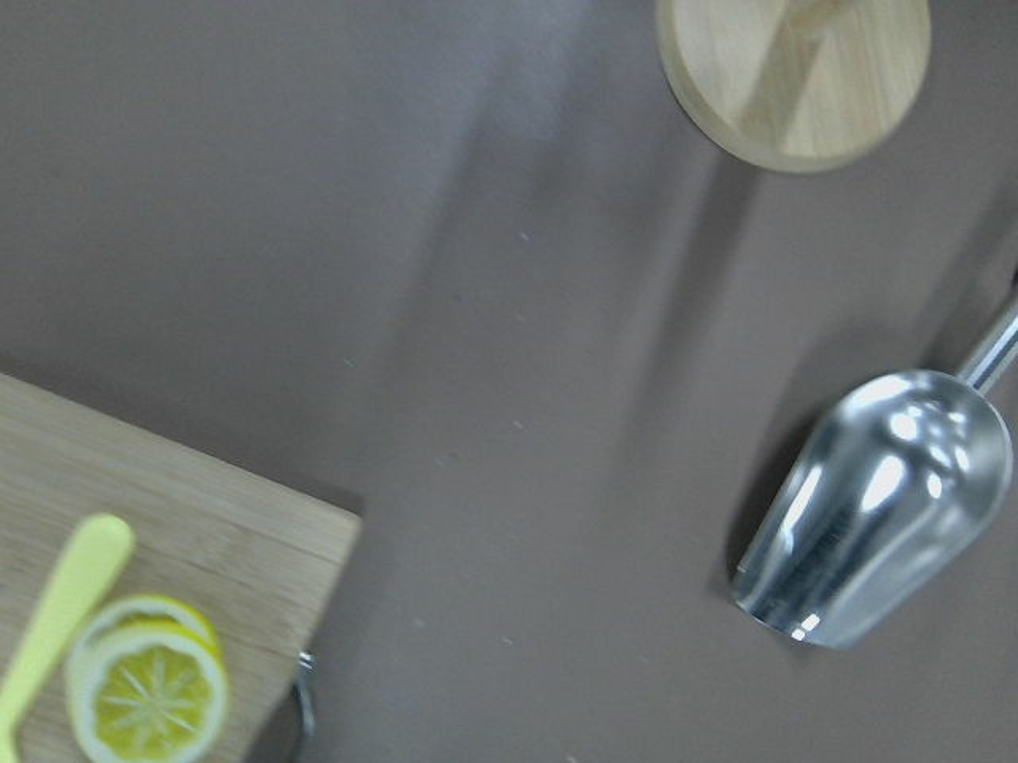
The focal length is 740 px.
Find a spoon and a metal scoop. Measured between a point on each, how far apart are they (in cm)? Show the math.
Spoon: at (97, 552), depth ~ 29.7 cm
Metal scoop: at (899, 477), depth ~ 35.7 cm
Gap in the image plane ~ 35.7 cm
Depth gap = 35.7 - 29.7 = 6.0 cm
Distance = sqrt(gap in the image plane**2 + depth gap**2) = sqrt(35.7**2 + 6.0**2) = 36.2 cm
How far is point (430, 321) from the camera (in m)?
0.348
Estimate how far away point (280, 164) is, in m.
0.338
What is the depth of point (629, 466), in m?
0.363
